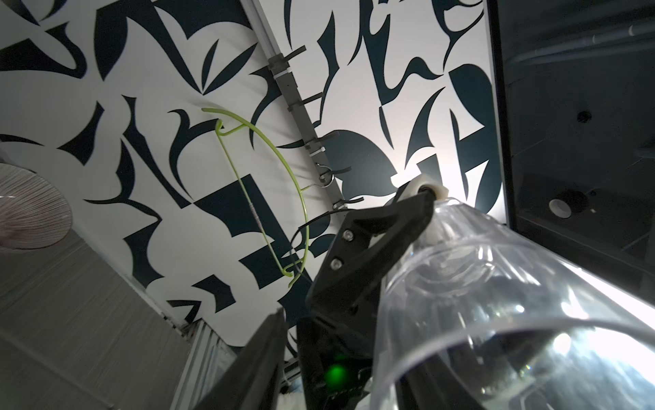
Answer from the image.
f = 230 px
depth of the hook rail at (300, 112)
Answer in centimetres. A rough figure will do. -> roughly 48 cm
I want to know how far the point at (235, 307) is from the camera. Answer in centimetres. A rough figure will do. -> roughly 61 cm
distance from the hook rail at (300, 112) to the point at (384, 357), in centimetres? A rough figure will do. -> roughly 47 cm
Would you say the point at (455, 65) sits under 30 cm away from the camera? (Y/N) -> N
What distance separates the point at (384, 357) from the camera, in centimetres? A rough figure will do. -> roughly 7 cm
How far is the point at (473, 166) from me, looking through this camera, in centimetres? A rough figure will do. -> roughly 66 cm
